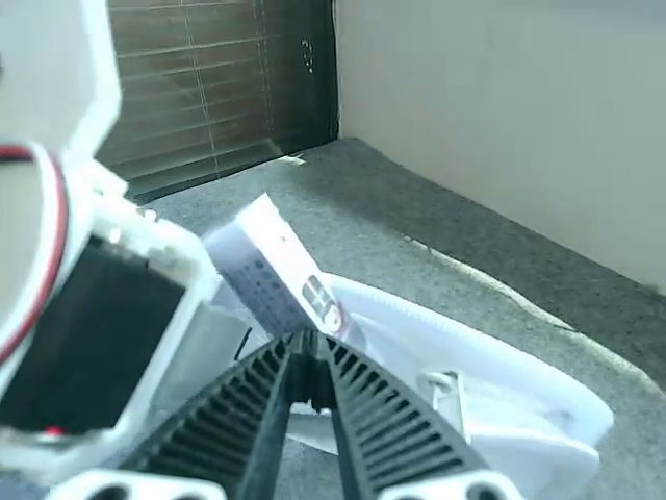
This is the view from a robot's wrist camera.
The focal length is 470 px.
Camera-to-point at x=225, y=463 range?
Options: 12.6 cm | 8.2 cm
8.2 cm
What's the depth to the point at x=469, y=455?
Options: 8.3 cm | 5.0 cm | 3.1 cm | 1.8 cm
8.3 cm
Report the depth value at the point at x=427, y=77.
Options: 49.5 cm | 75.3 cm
49.5 cm
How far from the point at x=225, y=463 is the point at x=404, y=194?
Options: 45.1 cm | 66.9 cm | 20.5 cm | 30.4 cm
45.1 cm
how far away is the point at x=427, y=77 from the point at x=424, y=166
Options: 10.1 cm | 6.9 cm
10.1 cm
